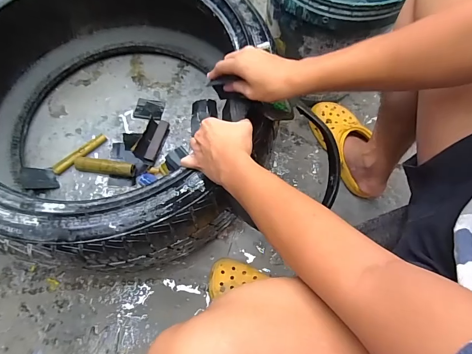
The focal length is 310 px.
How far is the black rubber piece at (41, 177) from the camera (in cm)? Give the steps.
Endpoints: (17, 179), (59, 183)
True size ≈ 9.6 cm
Apparent size = sqrt((59 - 17)^2 + (183 - 179)^2) = 42 px
Depth = focal length * true size / apparent size = 310 * 9.6 / 42 = 70.9 cm
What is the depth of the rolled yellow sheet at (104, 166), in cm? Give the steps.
Endpoints: (73, 163), (135, 171)
True size ≈ 14.9 cm
Apparent size = sqrt((135 - 73)^2 + (171 - 163)^2) = 63 px
Depth = focal length * true size / apparent size = 310 * 14.9 / 63 = 73.3 cm
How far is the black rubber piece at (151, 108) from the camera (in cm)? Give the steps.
Endpoints: (134, 109), (164, 109)
True size ≈ 8.0 cm
Apparent size = 164 - 134 = 30 px
Depth = focal length * true size / apparent size = 310 * 8.0 / 30 = 82.7 cm
